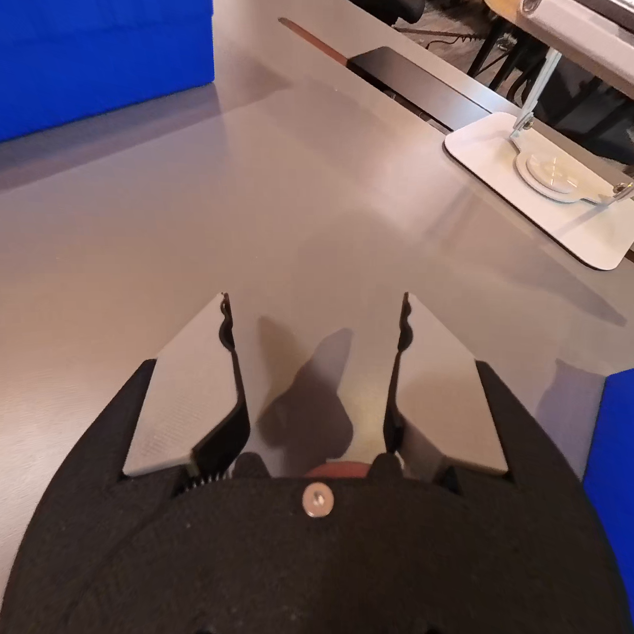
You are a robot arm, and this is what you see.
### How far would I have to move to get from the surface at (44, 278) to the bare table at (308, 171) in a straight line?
The segment joining the surface at (44, 278) and the bare table at (308, 171) has a length of 217 millimeters.

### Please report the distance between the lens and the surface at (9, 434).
The depth of the surface at (9, 434) is 131 millimeters.

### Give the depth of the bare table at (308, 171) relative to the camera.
Looking through the camera, the bare table at (308, 171) is about 253 millimeters away.

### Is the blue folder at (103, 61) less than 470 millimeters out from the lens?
Yes

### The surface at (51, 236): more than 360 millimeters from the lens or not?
No

